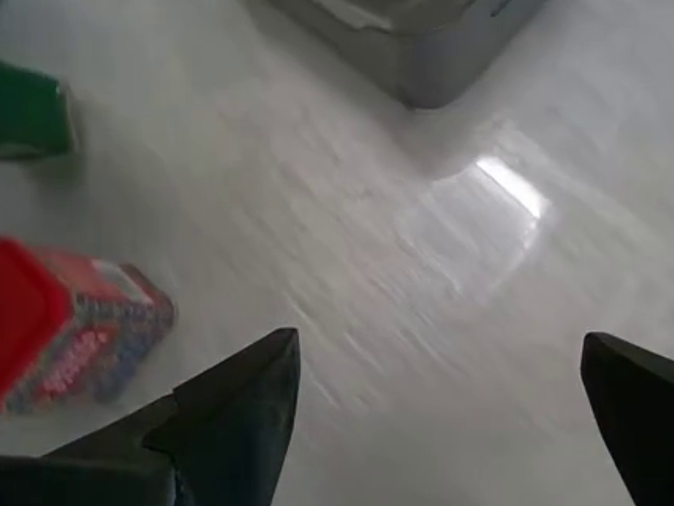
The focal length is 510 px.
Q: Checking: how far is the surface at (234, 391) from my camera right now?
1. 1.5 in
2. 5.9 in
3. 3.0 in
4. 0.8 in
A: 3.
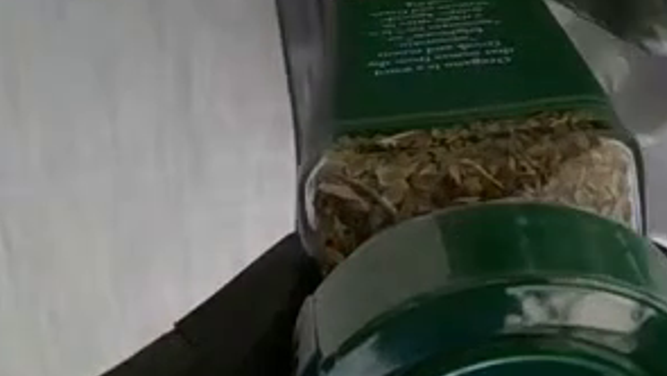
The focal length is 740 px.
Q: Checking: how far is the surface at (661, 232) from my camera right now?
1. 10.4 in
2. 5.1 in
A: 1.
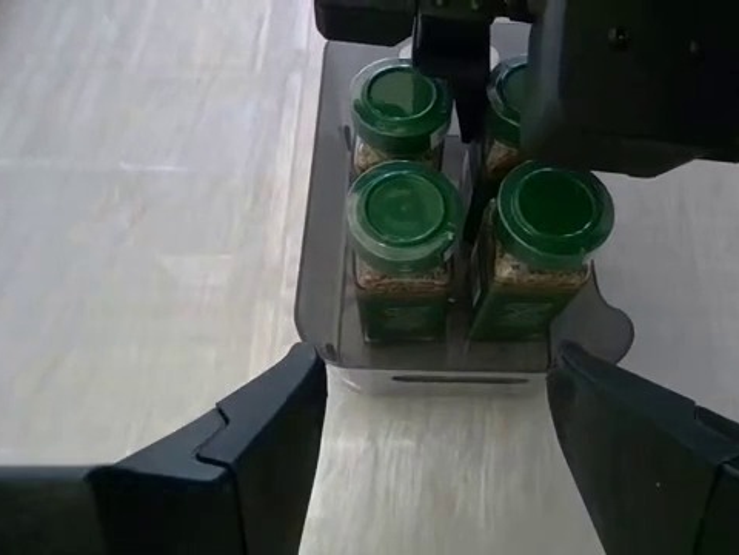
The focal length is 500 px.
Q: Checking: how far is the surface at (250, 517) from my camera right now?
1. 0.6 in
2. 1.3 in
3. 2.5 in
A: 3.
